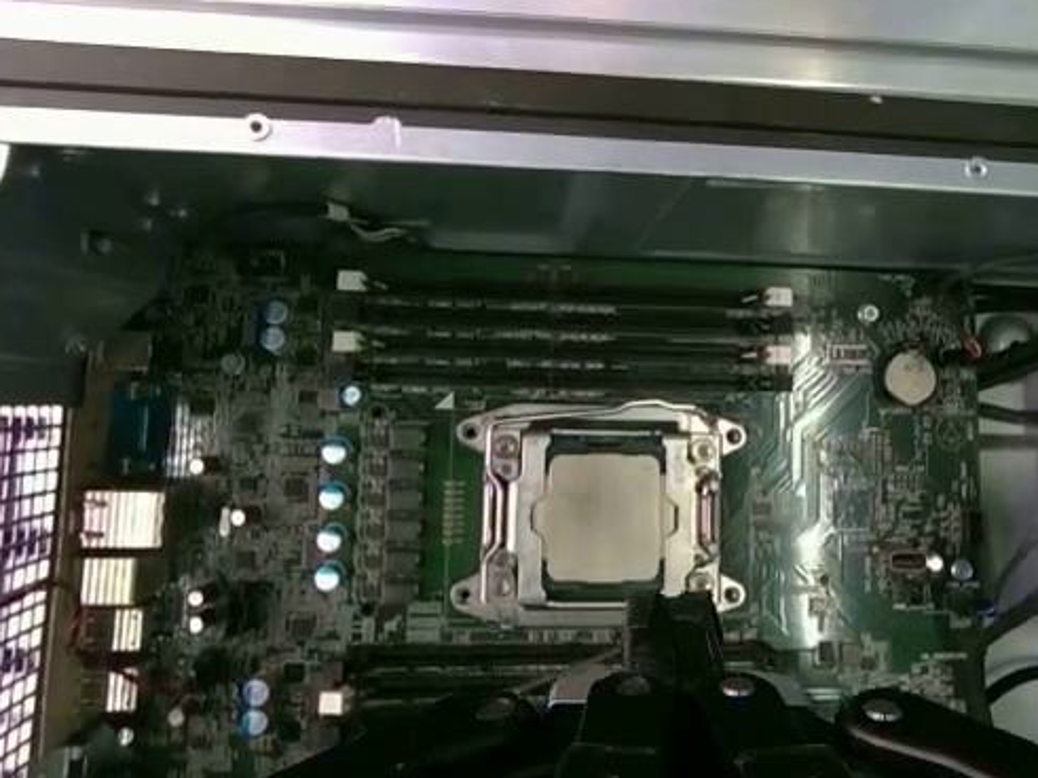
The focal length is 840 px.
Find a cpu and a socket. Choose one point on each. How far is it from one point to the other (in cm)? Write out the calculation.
Cpu: at (603, 512), depth: about 29.0 cm
Socket: at (499, 508), depth: about 28.9 cm
Gap across the image: about 3.6 cm
Depth gap = 29.0 - 28.9 = 0.1 cm
Total distance = sqrt(gap across the image^2 + depth gap^2) = sqrt(3.6^2 + 0.1^2) = 3.6 cm
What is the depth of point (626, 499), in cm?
29.2
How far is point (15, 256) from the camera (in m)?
0.17
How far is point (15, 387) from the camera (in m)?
0.22
